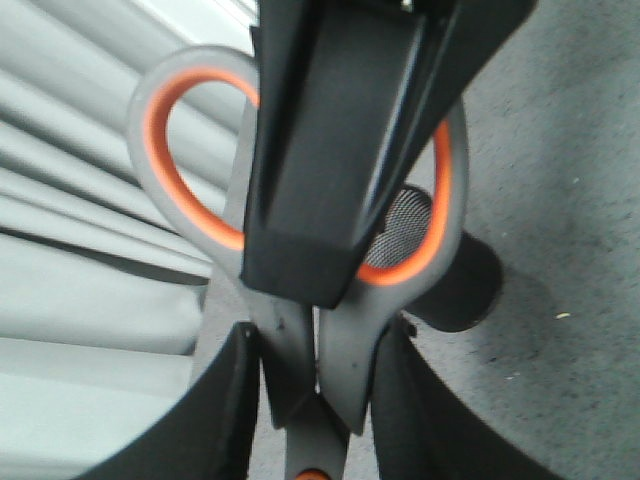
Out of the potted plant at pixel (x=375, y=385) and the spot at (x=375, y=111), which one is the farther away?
not in view
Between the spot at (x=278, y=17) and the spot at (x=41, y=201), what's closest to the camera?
the spot at (x=278, y=17)
